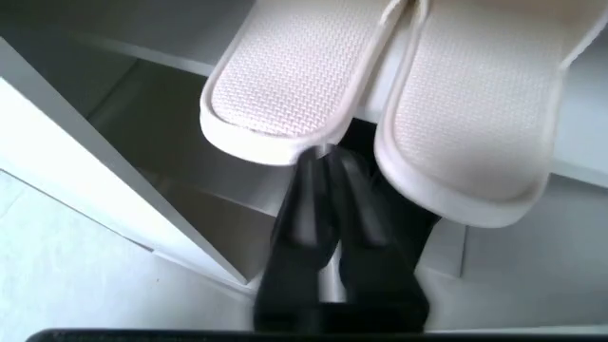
(1) is the camera less than 160 centimeters away from the spot at (50, 286)
True or false?
Solution: True.
(2) is the camera less than 100 centimeters away from the spot at (152, 317)
True or false?
Solution: True.
(3) is the camera less than 30 centimeters away from the spot at (64, 320)
True or false?
Solution: False.
(4) is the camera less than 30 centimeters away from the spot at (100, 311)
True or false?
Solution: False.
(5) is the camera less than 30 centimeters away from the spot at (139, 312)
True or false?
Solution: False.
